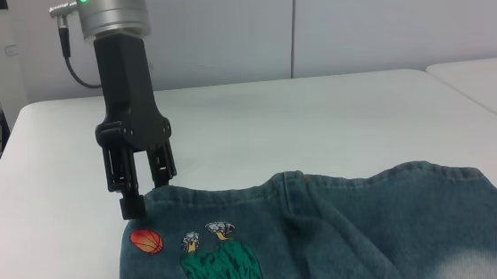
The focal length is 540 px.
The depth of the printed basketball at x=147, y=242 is 42.4 centimetres.
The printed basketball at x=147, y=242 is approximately 2.5 centimetres in width.
